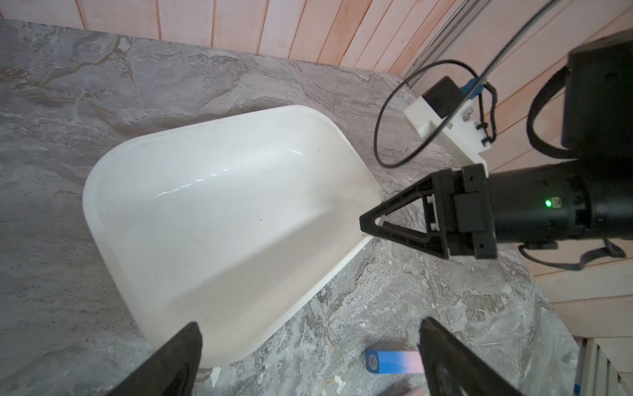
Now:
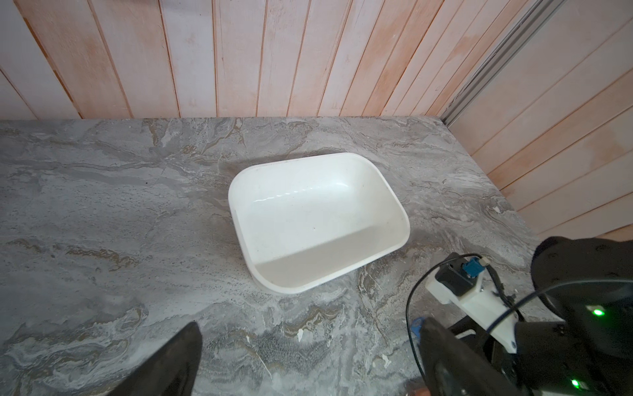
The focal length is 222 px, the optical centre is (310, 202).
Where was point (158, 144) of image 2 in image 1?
out of view
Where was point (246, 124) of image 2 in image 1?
[137, 48]
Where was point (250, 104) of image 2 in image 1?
[147, 18]
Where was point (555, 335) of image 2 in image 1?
moved
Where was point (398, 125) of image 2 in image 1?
[360, 80]
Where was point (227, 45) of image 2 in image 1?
out of view
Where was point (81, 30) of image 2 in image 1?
out of view
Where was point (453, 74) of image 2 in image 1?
[422, 22]
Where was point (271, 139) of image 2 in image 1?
[182, 76]
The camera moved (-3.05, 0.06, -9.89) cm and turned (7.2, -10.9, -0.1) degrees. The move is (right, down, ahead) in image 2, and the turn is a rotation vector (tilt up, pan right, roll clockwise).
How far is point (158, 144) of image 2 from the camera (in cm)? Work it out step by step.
Match in image 1: out of view, so can't triangulate
Depth: about 34.7 cm
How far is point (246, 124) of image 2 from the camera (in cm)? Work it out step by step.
Match in image 1: (137, 48)
Lens distortion: small, but non-square pixels can throw off triangulation
Depth: about 42.2 cm
